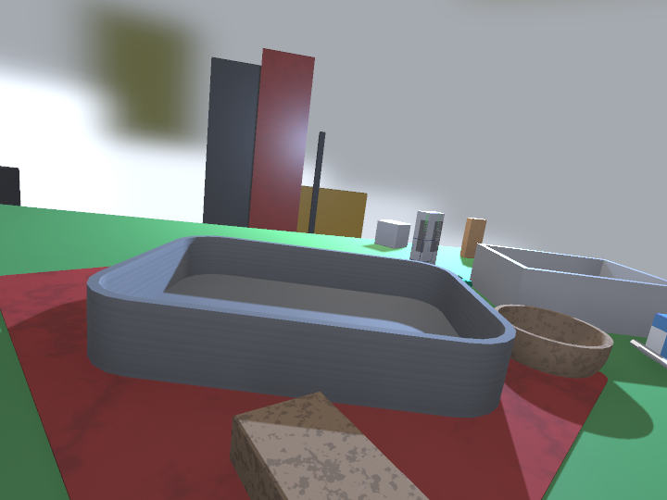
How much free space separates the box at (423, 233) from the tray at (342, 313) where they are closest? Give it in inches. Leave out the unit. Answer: 5.8
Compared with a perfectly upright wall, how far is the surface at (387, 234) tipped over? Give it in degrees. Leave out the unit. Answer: 0
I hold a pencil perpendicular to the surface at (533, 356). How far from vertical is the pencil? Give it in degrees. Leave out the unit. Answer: 76
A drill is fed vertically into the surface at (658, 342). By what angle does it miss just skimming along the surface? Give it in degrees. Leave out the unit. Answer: 0
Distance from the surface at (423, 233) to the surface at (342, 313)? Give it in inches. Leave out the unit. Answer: 9.3
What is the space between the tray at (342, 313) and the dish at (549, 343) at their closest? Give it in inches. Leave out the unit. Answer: 0.7
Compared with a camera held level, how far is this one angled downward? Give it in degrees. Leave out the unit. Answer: 12
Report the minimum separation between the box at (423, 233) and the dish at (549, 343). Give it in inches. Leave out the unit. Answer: 7.5
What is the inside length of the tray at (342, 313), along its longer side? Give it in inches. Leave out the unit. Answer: 8.7
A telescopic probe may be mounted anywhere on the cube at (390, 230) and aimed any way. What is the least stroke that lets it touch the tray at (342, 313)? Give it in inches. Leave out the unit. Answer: 10.4
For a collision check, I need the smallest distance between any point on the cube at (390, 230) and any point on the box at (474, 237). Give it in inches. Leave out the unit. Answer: 3.4
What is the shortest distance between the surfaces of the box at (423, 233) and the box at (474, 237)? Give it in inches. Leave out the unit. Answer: 4.5
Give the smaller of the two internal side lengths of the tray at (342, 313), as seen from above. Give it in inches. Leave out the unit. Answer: 6.4
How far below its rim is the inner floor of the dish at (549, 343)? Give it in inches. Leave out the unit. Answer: 0.8
